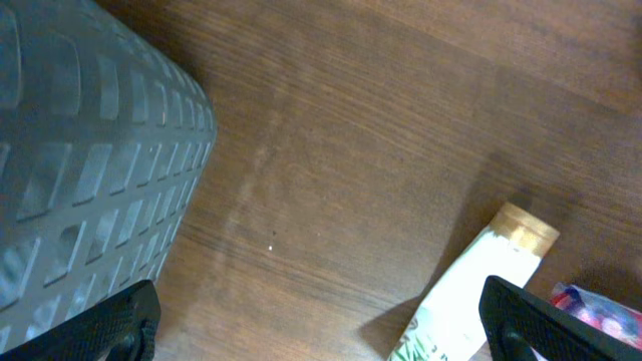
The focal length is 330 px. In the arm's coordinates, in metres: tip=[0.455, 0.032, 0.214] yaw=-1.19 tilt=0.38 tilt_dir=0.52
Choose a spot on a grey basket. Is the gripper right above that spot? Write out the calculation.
Grey basket: pixel (107, 126)
Where the gripper would land: (333, 198)
Gap right in the picture ≈ -0.086 m
Gap up in the picture ≈ 0.052 m
Picture right, in the arm's axes = (cos(yaw), sin(yaw)) = (cos(-1.19), sin(-1.19)) = (0.372, -0.928)
Picture up, in the arm's axes = (-sin(yaw), cos(yaw)) = (0.928, 0.372)
Move = gap right × picture right + gap up × picture up = -0.086 × (0.372, -0.928) + 0.052 × (0.928, 0.372) = (0.016, 0.099) m
Goal = tip + move = (0.455, 0.032) + (0.016, 0.099) = (0.471, 0.131) m
Length of the move = √(0.016² + 0.099²) = 0.100 m
Lined up (within 0.02 m)? 0.100 ≥ 0.02, so no
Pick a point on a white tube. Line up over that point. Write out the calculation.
White tube: pixel (444, 336)
Where the gripper would land: (333, 198)
Gap right in the picture ≈ 0.102 m
Gap up in the picture ≈ -0.119 m
Picture right, in the arm's axes = (cos(yaw), sin(yaw)) = (cos(-1.19), sin(-1.19)) = (0.372, -0.928)
Picture up, in the arm's axes = (-sin(yaw), cos(yaw)) = (0.928, 0.372)
Move = gap right × picture right + gap up × picture up = 0.102 × (0.372, -0.928) + (-0.119) × (0.928, 0.372) = (-0.072, -0.139) m
Goal = tip + move = (0.455, 0.032) + (-0.072, -0.139) = (0.383, -0.107) m
Length of the move = √((-0.072)² + (-0.139)²) = 0.157 m
Already lined up (within 0.02 m)? 0.157 ≥ 0.02, so no
